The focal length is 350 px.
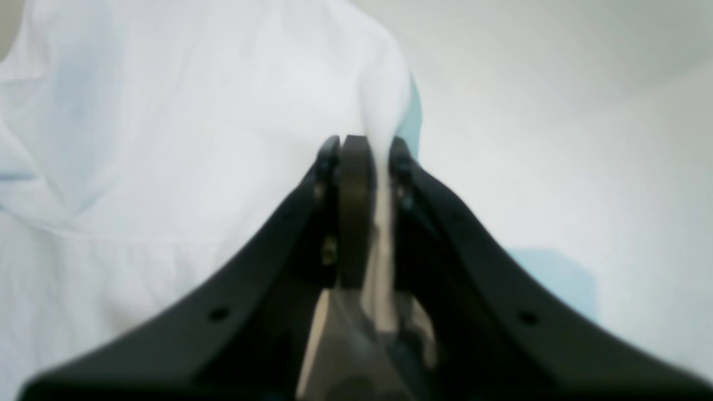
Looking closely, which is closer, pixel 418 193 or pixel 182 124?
pixel 418 193

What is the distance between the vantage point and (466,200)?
0.111 m

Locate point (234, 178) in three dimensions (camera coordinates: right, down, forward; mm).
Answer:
(-44, -8, 132)

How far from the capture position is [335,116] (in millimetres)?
123

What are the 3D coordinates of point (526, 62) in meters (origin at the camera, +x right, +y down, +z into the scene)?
(0.054, -0.044, 0.108)

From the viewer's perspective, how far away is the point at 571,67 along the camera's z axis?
104 millimetres

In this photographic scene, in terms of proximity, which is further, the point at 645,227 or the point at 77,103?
the point at 77,103

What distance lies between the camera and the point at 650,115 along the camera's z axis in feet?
0.318

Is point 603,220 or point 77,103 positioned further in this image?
point 77,103

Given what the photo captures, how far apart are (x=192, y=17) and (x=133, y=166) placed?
66 millimetres

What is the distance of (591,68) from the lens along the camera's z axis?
102mm

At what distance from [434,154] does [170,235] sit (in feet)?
0.332

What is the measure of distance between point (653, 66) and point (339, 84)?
0.096 m

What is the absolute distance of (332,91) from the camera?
12.3cm

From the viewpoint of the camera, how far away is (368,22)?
123 millimetres

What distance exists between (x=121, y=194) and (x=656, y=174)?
0.183 meters

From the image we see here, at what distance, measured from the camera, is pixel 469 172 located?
111 mm

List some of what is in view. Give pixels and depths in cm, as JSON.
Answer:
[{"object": "T-shirt", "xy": [185, 121], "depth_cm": 13.8}]
